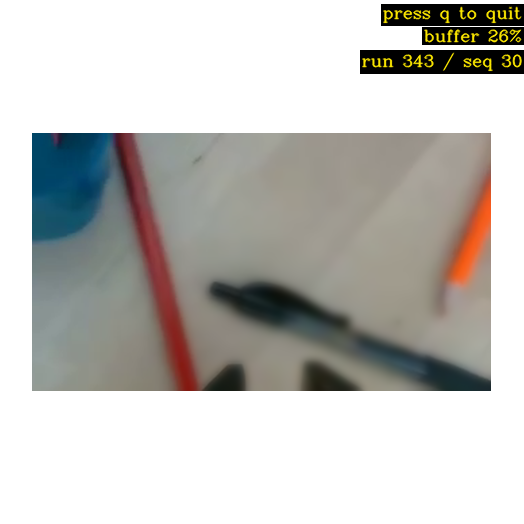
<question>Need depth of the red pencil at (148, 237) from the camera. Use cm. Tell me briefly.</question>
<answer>I'd say 15.2 cm.</answer>
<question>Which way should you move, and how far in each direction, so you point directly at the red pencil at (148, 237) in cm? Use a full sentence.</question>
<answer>Move 3.6 cm to the left and 2.6 cm up to align with the red pencil at (148, 237).</answer>
